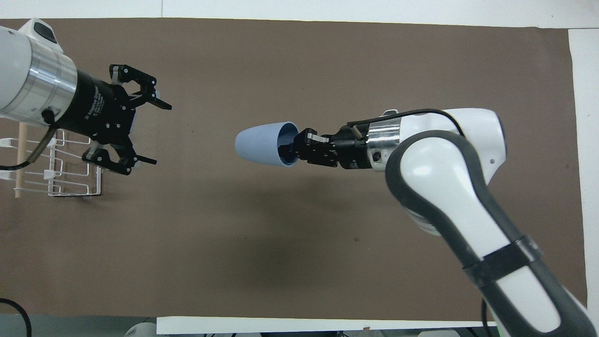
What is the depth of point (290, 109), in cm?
86.9
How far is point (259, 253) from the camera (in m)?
0.835
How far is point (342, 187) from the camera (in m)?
0.848
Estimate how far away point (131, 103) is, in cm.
44.3
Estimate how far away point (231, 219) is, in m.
0.841
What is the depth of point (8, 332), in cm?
156.2
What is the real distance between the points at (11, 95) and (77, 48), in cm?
71.7
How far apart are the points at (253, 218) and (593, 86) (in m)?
1.001
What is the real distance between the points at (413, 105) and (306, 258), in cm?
50.4
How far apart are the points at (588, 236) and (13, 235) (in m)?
1.506
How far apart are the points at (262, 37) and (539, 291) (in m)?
0.824
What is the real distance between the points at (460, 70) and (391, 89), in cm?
19.7
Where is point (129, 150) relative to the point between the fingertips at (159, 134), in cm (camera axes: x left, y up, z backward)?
1.7, -2.9, 6.0
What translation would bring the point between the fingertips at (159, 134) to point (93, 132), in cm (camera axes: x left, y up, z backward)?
2.9, -1.1, 12.2
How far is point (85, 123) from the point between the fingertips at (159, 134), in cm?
14.3
